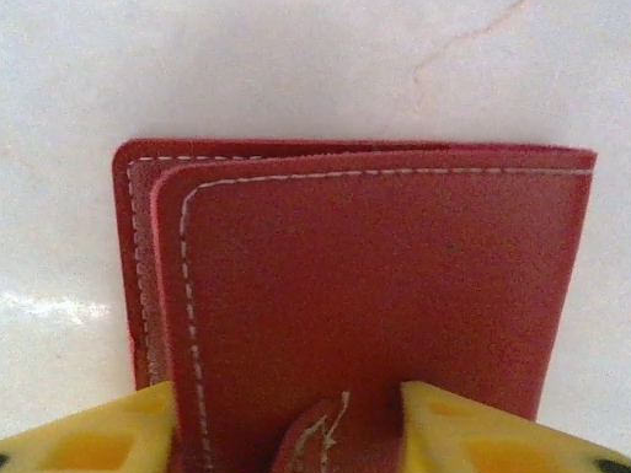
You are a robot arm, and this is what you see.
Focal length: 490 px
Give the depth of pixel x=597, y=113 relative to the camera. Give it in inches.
3.6
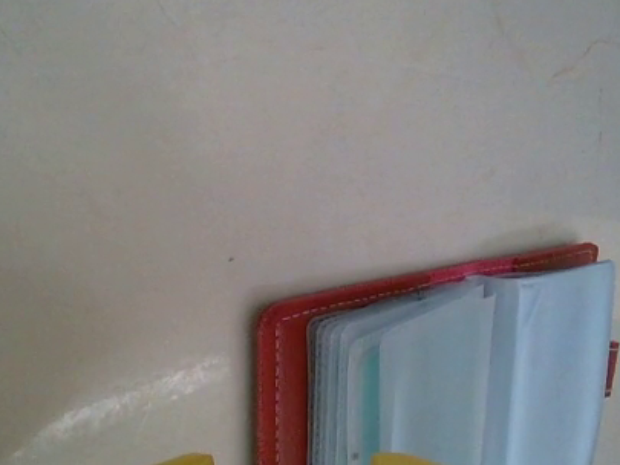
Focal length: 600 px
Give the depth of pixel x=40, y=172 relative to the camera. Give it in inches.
3.8
